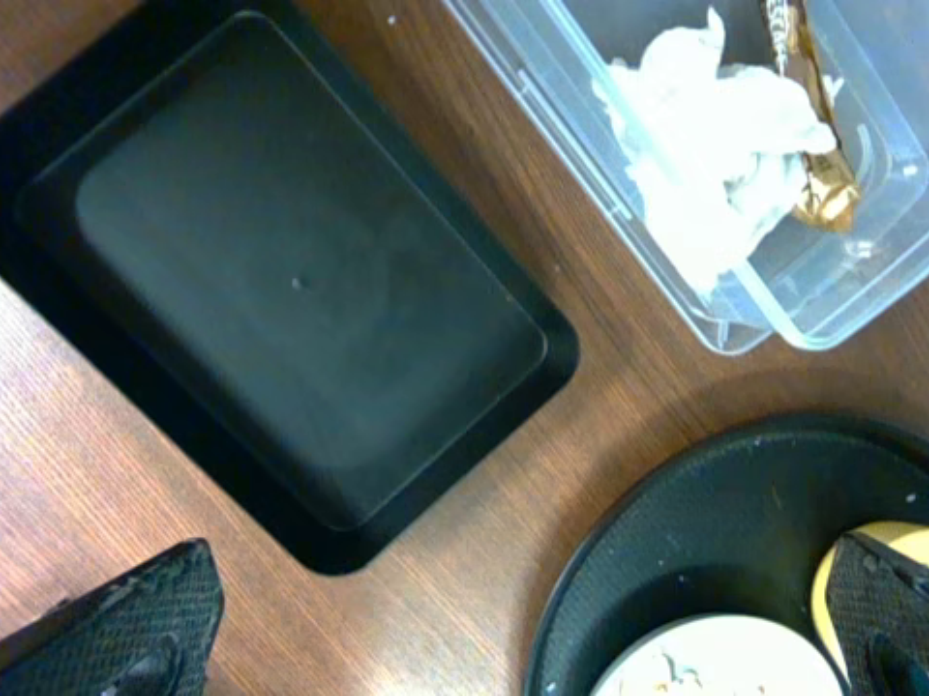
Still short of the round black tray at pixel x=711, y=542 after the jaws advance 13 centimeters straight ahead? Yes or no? Yes
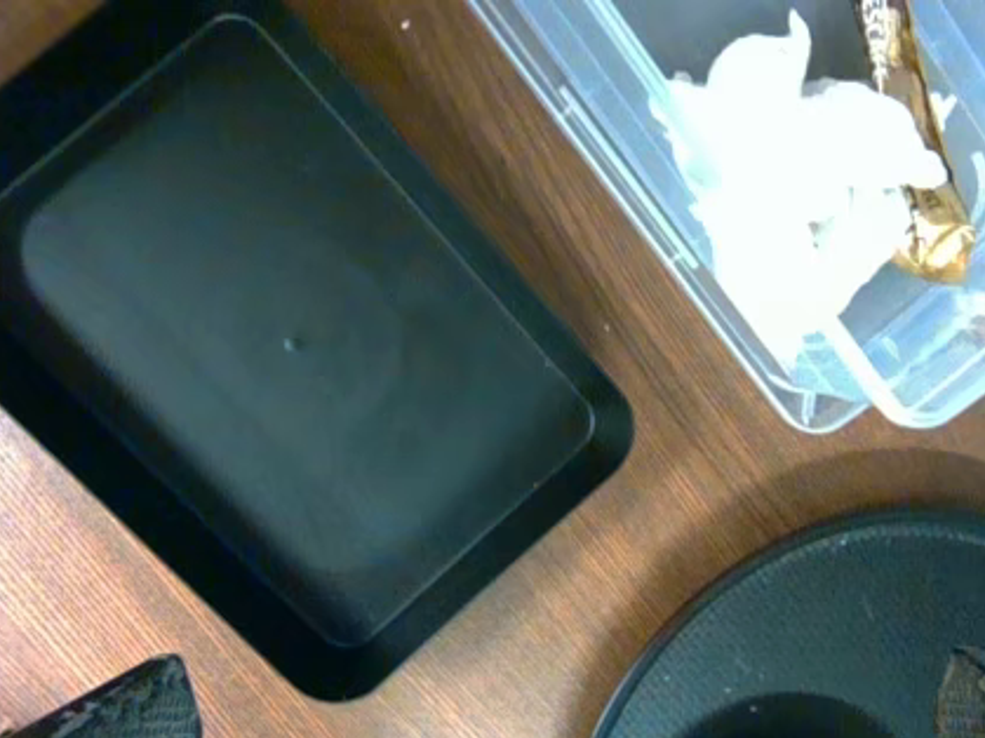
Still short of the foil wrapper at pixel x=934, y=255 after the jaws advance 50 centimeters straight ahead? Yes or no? No
